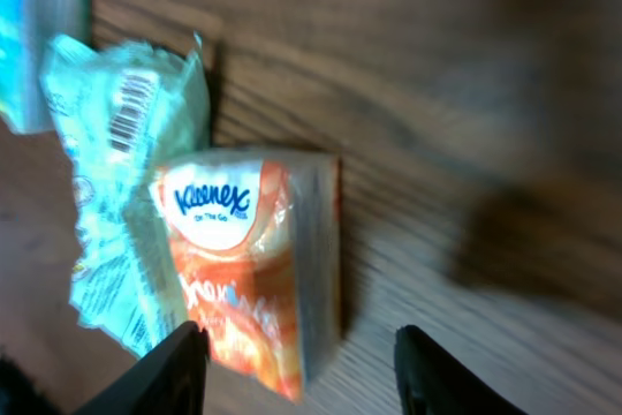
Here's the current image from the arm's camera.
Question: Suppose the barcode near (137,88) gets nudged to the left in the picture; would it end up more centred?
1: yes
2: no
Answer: 2

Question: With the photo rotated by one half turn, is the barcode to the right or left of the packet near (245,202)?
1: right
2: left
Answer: 1

